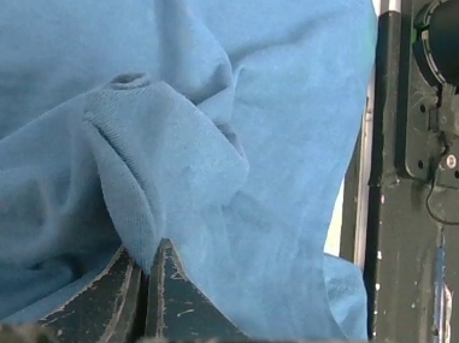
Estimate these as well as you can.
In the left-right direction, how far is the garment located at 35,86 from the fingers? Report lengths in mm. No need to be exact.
left by 59
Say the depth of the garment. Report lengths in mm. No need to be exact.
218
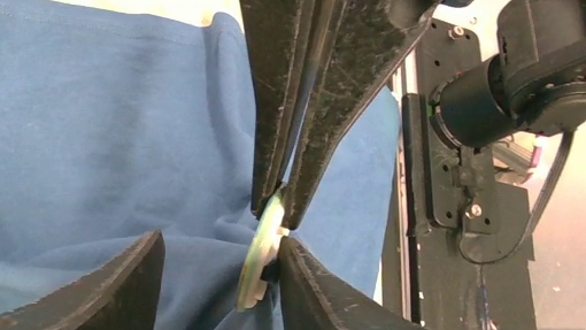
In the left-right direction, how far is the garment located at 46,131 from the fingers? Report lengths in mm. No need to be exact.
left by 116
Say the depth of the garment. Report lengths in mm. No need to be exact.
283
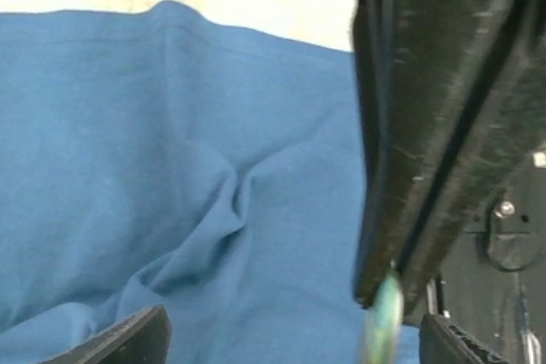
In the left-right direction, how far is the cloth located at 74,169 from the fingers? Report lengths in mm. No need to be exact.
left by 134
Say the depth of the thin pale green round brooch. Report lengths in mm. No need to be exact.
130
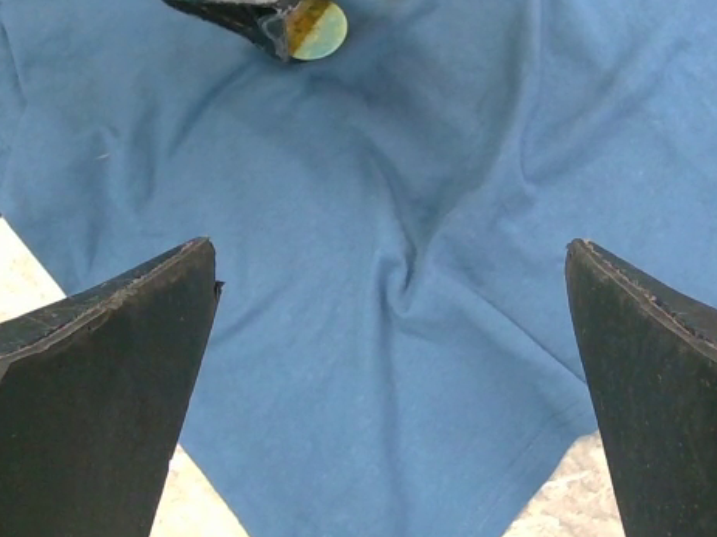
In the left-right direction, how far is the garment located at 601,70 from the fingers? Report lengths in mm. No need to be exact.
right by 118
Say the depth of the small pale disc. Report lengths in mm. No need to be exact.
361
